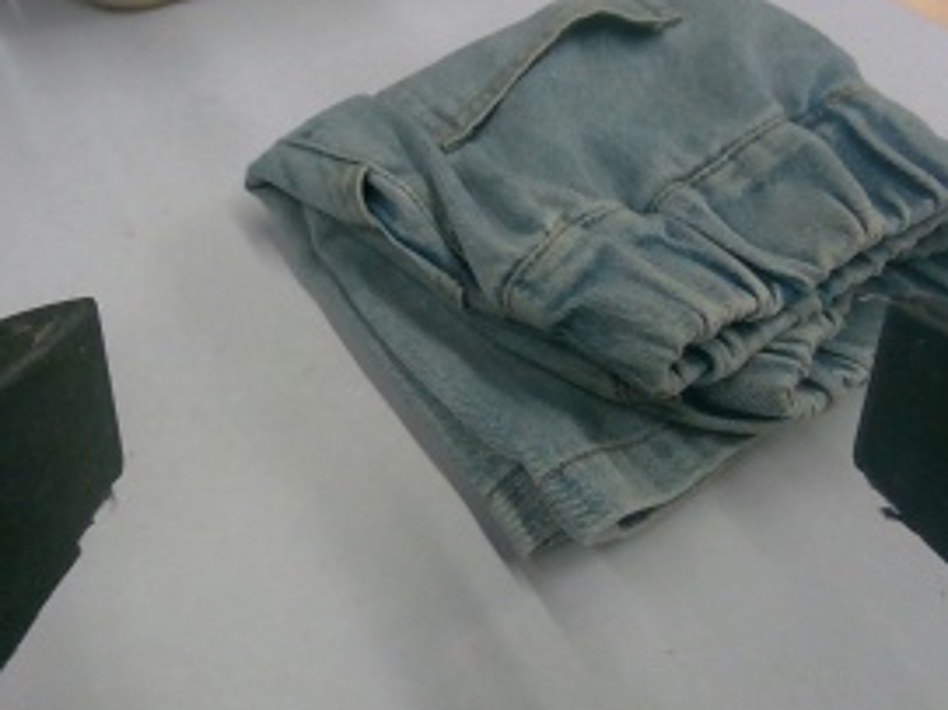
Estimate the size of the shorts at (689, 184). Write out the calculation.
Real size ≈ 16.4 cm
Edges: (378, 387), (859, 74)
Size in pixels = sqrt((859 - 378)^2 + (387 - 74)^2) = 574 px
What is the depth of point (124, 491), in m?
0.196
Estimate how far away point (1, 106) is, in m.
0.295
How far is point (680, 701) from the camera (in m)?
0.168
